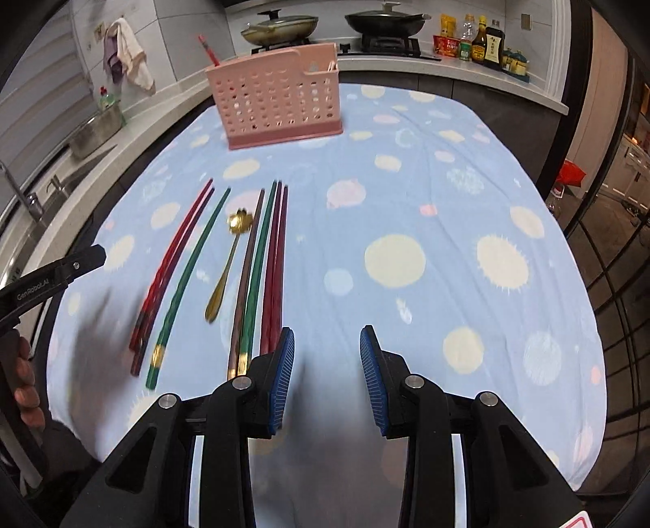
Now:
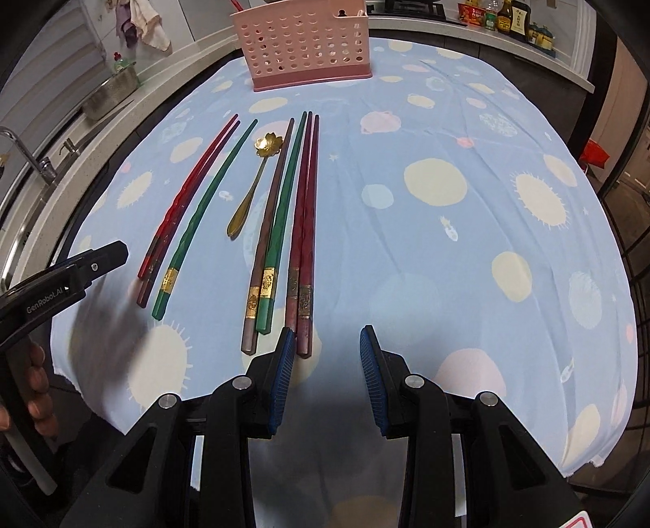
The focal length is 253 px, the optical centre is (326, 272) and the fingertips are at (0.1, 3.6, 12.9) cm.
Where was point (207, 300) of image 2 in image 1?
[193, 378]
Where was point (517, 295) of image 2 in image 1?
[467, 367]
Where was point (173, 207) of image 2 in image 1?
[156, 281]
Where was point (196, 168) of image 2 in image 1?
[175, 240]
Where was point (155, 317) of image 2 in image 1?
[149, 388]
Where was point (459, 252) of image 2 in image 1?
[412, 334]
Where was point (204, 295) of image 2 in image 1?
[190, 374]
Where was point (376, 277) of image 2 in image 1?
[335, 362]
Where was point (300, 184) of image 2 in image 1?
[268, 268]
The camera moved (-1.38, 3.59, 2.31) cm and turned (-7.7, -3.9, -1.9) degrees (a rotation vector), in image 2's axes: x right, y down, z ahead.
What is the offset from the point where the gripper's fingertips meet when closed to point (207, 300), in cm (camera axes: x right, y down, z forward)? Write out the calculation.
Match in image 1: (193, 378)
Lens distortion: too large to triangulate
Depth ≈ 15.3 cm
Right of the camera ≈ -7.9 cm
Down from the camera ≈ 1.8 cm
From the fingertips = (right, down, depth) − fingertips = (-7.9, 1.8, 15.3) − (0.1, 3.6, 12.9) = (-8.0, -1.8, 2.4) cm
Would closing now pinch that exact spot? no
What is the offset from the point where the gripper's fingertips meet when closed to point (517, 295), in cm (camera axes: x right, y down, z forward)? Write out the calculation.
Match in image 1: (467, 367)
Lens distortion: too large to triangulate
Depth ≈ 12.5 cm
Right of the camera ≈ 12.0 cm
Down from the camera ≈ 1.4 cm
From the fingertips = (right, down, depth) − fingertips = (12.0, 1.4, 12.5) − (0.1, 3.6, 12.9) = (11.9, -2.2, -0.4) cm
Would closing now pinch that exact spot? no
